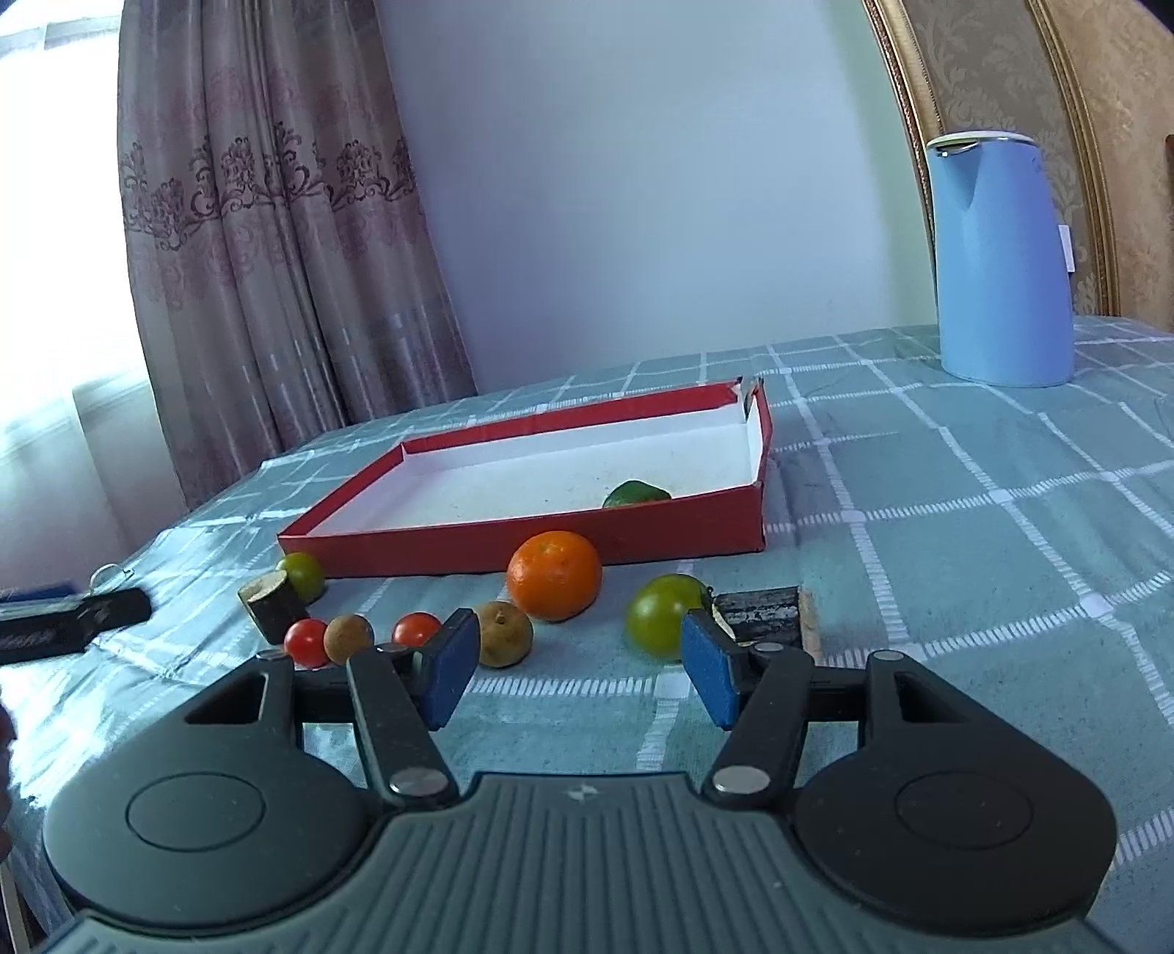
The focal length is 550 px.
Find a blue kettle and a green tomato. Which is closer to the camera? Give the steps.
Blue kettle: pixel (1004, 296), depth ≈ 34.9 cm
Green tomato: pixel (654, 617), depth ≈ 20.0 cm
Depths: 20.0 < 34.9
Closer to the camera: green tomato
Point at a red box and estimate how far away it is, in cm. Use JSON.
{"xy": [450, 501], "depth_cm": 41.8}
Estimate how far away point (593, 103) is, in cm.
104.8
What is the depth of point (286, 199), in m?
1.010
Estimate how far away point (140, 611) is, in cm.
19.0
